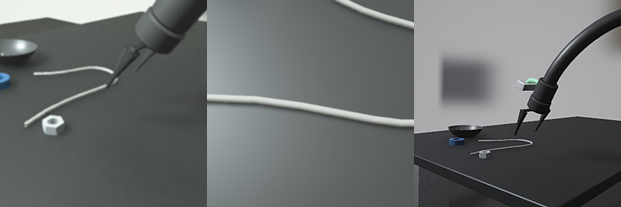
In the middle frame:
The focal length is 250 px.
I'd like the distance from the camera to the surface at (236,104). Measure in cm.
23.5 cm
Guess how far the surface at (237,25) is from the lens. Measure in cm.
27.1 cm
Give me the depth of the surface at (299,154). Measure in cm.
21.7 cm
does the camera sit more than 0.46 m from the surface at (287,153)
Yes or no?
No
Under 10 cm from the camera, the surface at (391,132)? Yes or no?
No
